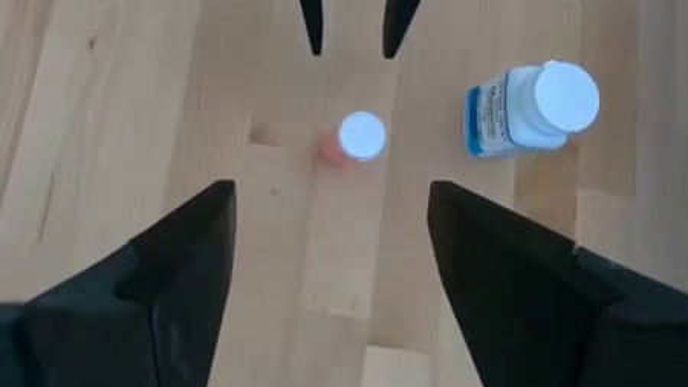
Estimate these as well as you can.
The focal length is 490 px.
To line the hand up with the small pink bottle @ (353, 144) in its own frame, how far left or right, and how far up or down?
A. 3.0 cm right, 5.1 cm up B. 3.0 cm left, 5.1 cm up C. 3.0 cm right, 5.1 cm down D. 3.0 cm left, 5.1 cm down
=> C.
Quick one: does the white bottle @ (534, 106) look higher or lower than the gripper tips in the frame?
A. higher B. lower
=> A.
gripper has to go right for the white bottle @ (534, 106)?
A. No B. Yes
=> B.
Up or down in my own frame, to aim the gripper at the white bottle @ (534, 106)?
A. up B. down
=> B.
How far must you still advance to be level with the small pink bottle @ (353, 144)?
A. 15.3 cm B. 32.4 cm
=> A.
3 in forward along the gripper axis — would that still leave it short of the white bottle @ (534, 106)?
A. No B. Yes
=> B.
